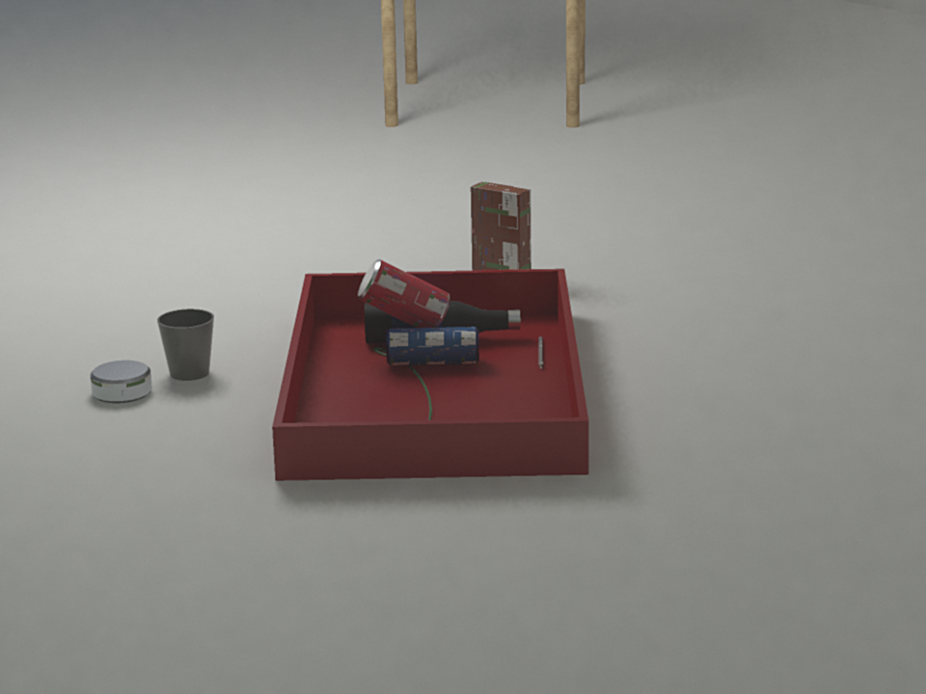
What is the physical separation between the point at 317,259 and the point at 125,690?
1411mm

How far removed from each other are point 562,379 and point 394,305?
0.874ft

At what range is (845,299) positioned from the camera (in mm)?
3167

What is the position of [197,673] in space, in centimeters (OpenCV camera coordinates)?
(-28.0, 34.4, 211.9)

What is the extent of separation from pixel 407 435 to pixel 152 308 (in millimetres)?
786

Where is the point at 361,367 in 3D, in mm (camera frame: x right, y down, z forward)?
(-148, 30, 2924)

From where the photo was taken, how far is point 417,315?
2.92 meters

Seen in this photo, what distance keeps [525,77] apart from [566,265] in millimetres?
1351

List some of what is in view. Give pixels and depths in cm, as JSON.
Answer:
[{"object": "cup", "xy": [187, 342], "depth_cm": 286.7}]

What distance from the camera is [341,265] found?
337.1cm

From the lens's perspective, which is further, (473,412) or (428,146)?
(428,146)

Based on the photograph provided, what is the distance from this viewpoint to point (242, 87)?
4.58 metres

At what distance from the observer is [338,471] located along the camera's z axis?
256.4cm

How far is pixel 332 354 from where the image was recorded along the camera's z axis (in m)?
2.98

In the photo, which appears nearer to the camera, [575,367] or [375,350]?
[575,367]

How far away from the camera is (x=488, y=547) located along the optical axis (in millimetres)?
2382

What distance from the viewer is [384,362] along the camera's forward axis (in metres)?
2.94

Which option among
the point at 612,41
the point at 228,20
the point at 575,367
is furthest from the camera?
the point at 228,20
